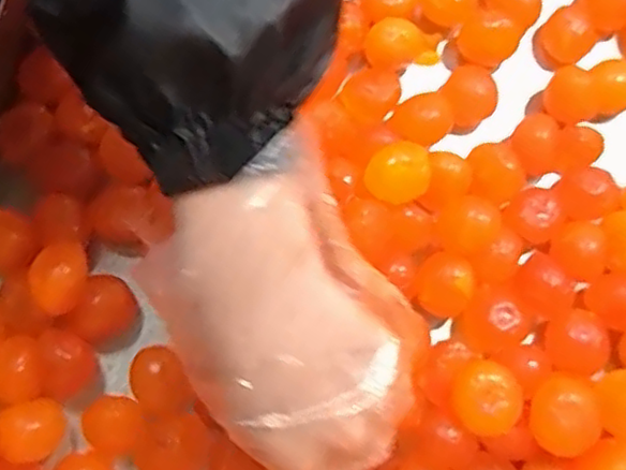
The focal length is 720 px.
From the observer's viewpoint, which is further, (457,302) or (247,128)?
(457,302)

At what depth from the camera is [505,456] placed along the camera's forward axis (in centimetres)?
35.4

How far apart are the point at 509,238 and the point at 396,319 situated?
0.111 m

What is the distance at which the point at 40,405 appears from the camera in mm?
327

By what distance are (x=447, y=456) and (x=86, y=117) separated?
24.2 centimetres

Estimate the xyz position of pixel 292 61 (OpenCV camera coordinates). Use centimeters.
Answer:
(-0.7, -5.9, 24.5)

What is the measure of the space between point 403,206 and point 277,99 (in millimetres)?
127

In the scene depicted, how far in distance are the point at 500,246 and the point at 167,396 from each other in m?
0.180

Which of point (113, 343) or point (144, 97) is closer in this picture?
point (144, 97)

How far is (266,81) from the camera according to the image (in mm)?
238

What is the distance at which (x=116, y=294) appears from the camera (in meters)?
0.347

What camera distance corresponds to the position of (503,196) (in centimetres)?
37.5

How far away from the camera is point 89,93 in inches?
10.10

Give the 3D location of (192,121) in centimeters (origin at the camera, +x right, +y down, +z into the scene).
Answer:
(-4.1, -3.9, 24.3)

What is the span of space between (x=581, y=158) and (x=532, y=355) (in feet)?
0.362

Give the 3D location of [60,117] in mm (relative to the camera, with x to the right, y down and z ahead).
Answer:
(-129, -60, 359)

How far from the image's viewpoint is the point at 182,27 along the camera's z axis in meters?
0.222

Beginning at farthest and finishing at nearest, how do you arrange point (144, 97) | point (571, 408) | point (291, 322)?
point (571, 408) → point (291, 322) → point (144, 97)

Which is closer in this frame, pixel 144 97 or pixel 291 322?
pixel 144 97

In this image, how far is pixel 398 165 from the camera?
0.347 m

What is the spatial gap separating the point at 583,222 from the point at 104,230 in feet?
0.799

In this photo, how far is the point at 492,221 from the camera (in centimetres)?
36.1

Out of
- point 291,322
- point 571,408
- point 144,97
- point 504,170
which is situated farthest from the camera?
point 504,170
